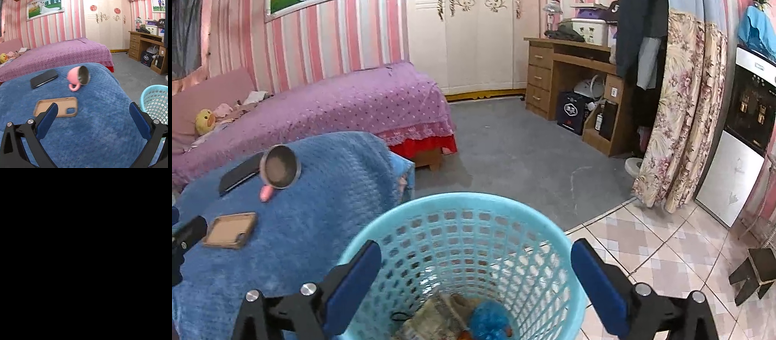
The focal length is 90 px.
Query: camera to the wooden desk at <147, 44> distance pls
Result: 151 centimetres
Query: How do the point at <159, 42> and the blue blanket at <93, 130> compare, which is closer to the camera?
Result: the blue blanket at <93, 130>
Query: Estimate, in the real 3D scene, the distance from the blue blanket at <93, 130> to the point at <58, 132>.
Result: 9 centimetres
